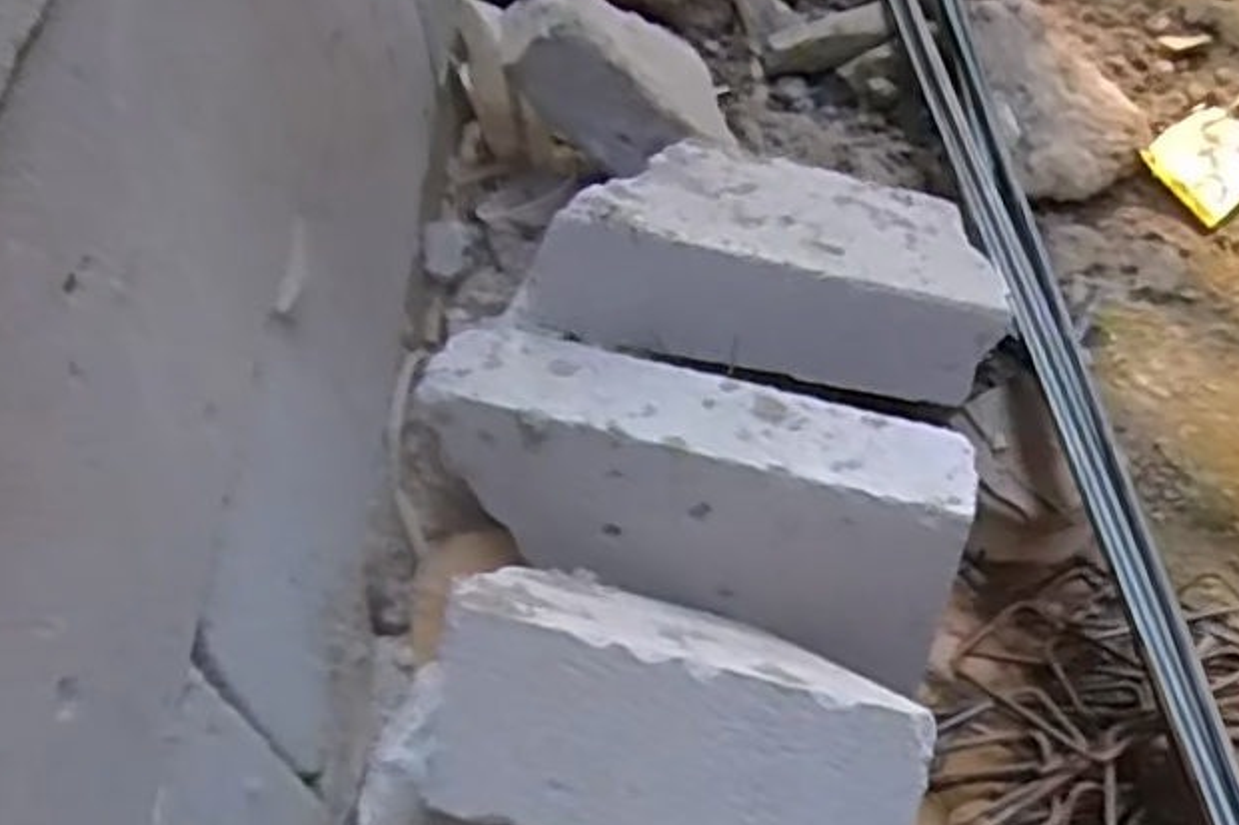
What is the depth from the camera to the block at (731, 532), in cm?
66.6
